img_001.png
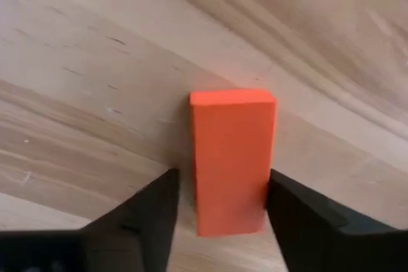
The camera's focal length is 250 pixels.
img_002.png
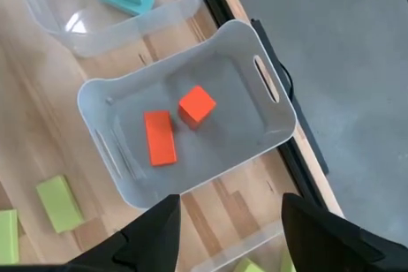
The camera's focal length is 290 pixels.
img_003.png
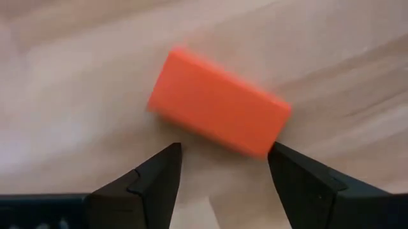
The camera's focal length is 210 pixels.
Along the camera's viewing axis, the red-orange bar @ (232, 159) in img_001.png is 8.8 centimetres out.
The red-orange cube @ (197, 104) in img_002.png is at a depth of 31.0 centimetres.
